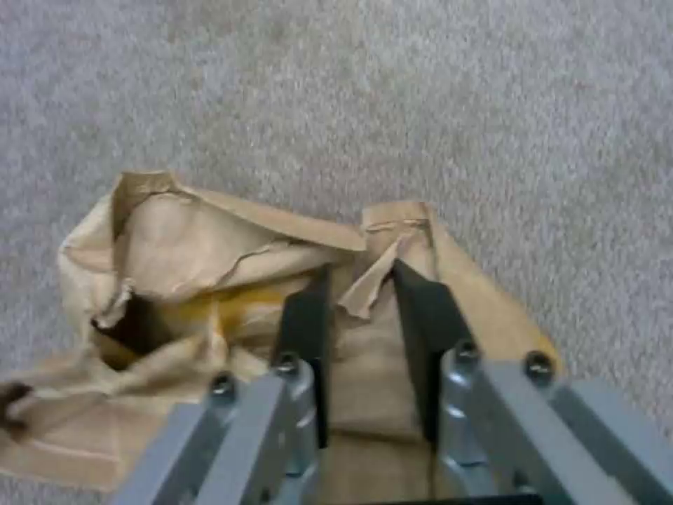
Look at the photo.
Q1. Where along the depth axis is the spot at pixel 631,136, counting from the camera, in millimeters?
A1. 170 millimeters.

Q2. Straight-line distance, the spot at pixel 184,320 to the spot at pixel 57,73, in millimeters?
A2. About 149 millimeters.

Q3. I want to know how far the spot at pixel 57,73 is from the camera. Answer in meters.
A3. Roughly 0.187 meters.

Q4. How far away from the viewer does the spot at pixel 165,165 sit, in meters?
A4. The camera is 0.170 meters from the spot at pixel 165,165.

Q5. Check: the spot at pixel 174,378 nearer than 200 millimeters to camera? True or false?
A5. true

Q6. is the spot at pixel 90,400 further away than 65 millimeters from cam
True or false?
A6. true

